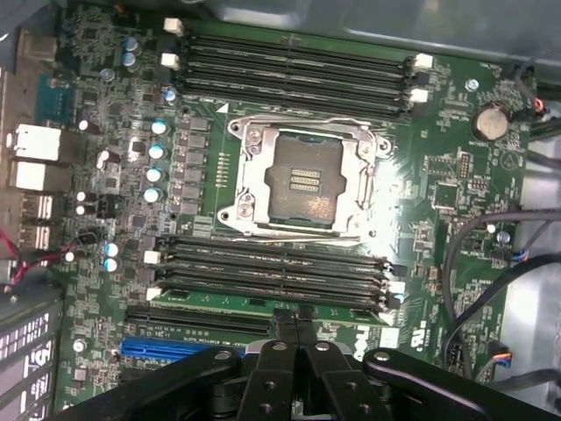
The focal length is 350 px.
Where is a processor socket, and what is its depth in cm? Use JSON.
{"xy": [307, 170], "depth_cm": 21.7}
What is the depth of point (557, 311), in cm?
24.3
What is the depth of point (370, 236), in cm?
22.2
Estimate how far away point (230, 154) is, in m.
0.218
